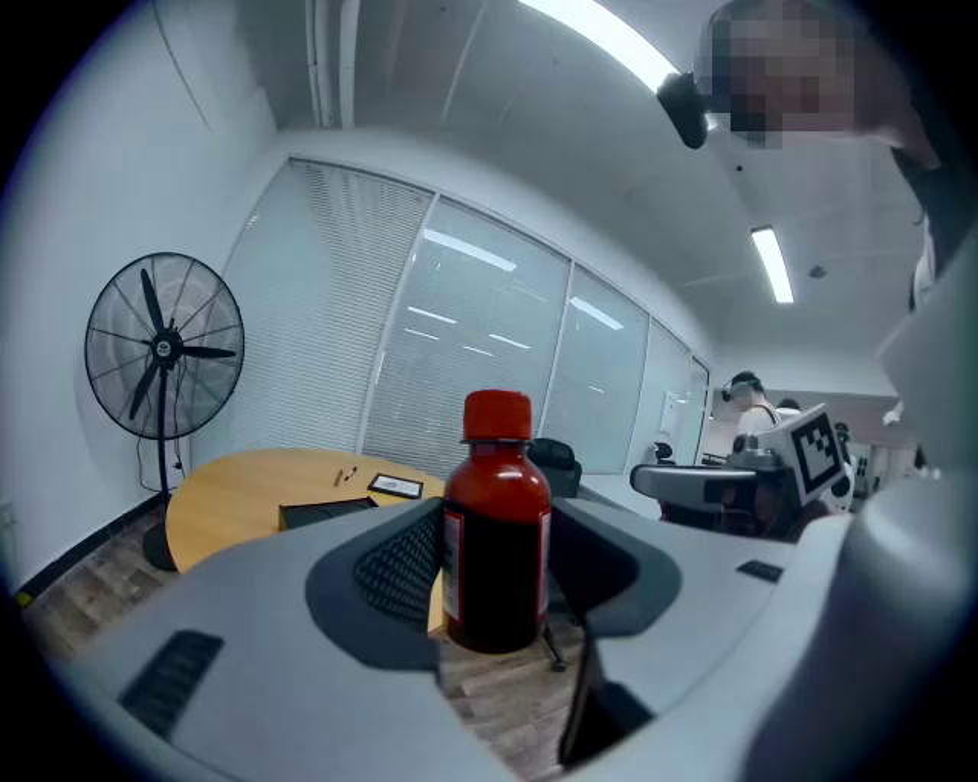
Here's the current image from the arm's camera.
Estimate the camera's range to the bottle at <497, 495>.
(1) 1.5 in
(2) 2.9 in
2
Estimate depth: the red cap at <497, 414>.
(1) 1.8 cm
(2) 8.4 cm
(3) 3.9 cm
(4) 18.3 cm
2
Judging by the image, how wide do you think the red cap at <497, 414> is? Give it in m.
0.025 m
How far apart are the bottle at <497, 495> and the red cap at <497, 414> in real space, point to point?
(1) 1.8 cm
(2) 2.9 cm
2
